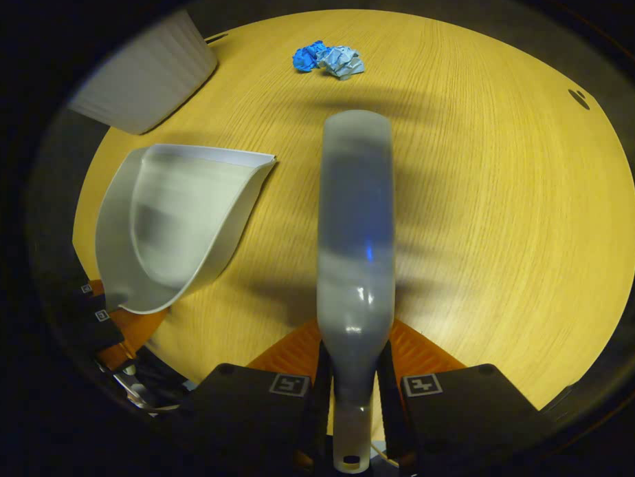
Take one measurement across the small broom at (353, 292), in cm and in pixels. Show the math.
Real span ~ 3.7 cm
Edges: (317, 292), (394, 292)
Span in the image = 394 - 317 = 77 px
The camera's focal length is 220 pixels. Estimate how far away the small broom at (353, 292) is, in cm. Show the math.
Depth = focal length * real span / span in the image = 220 * 3.7 / 77 = 10.6 cm
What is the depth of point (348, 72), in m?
0.15
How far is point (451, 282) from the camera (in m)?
0.13
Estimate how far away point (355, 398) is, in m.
0.09
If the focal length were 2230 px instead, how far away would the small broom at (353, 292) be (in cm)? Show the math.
Depth = focal length * real span / span in the image = 2230 * 3.7 / 77 = 107.2 cm
